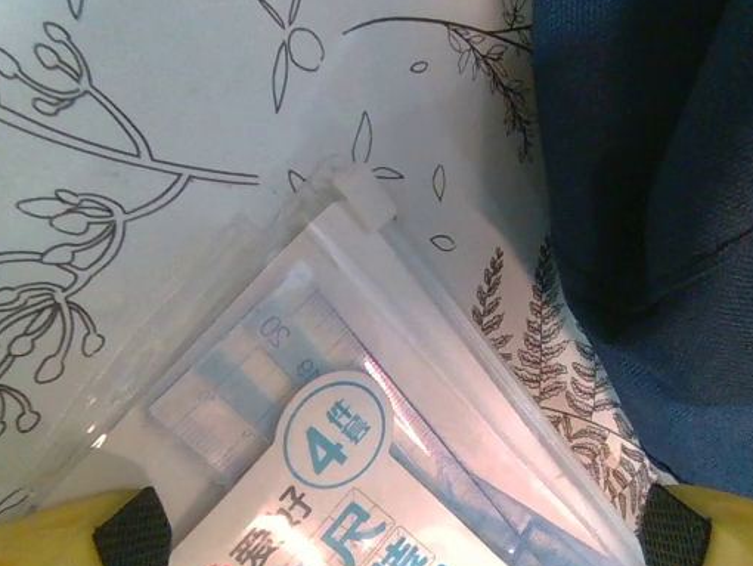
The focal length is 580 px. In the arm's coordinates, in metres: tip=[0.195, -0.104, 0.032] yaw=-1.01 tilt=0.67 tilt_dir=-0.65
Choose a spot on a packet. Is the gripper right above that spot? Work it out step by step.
Packet: pixel (355, 538)
Going straight down, the gripper lands at: (327, 457)
Gap right in the picture ≈ 0.006 m
Gap up in the picture ≈ -0.022 m
Picture right, in the arm's axes = (cos(yaw), sin(yaw)) = (cos(-1.01), sin(-1.01)) = (0.532, -0.847)
Picture up, in the arm's axes = (-sin(yaw), cos(yaw)) = (0.847, 0.532)
Move = gap right × picture right + gap up × picture up = 0.006 × (0.532, -0.847) + (-0.022) × (0.847, 0.532) = (-0.015, -0.017) m
Goal = tip + move = (0.195, -0.104) + (-0.015, -0.017) = (0.180, -0.121) m
Length of the move = √((-0.015)² + (-0.017)²) = 0.023 m
Lined up (within 0.02 m)? 0.023 ≥ 0.02, so no
